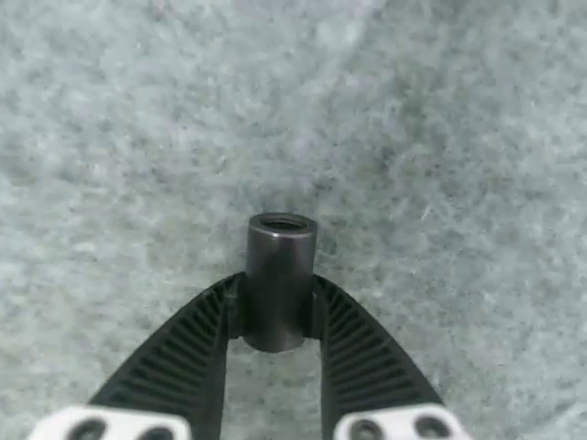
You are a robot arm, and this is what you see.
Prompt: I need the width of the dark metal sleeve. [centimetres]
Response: 1.8cm.

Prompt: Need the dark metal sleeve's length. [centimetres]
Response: 4.0cm.

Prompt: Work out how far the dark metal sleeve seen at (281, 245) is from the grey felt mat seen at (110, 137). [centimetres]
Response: 5.7cm.

